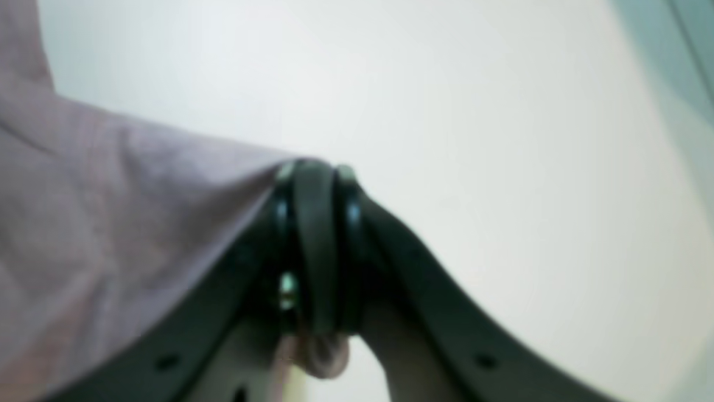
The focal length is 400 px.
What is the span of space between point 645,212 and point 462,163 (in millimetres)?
166

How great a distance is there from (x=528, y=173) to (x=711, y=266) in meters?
0.199

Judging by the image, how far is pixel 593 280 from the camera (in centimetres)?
30.0

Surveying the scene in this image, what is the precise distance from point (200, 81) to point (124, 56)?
38 millimetres

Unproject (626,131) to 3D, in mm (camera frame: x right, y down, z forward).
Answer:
(203, -52, 323)

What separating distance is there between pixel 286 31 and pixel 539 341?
0.842ft

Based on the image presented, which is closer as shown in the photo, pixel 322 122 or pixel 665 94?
pixel 322 122

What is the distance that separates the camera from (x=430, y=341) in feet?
0.208

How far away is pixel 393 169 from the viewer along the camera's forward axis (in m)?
0.250

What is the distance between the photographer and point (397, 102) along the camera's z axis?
25.5 centimetres

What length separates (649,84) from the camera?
0.335 meters

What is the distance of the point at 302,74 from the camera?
234 millimetres

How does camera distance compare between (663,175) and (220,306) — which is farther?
(663,175)

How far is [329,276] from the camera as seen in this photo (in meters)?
0.097

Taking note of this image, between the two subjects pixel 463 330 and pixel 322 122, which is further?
pixel 322 122

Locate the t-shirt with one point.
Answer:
(42, 216)

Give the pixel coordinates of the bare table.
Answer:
(446, 105)

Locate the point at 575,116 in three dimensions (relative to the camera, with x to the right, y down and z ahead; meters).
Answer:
(0.156, -0.060, 0.305)

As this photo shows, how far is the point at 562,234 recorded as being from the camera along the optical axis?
0.961 ft
